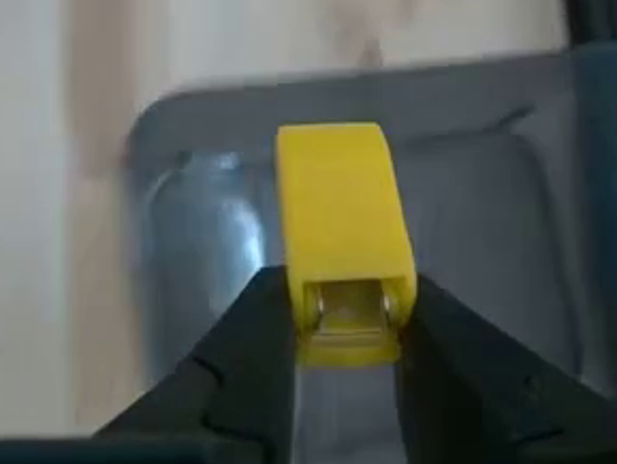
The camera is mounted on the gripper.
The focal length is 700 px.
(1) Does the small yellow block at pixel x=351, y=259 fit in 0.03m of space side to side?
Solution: Yes
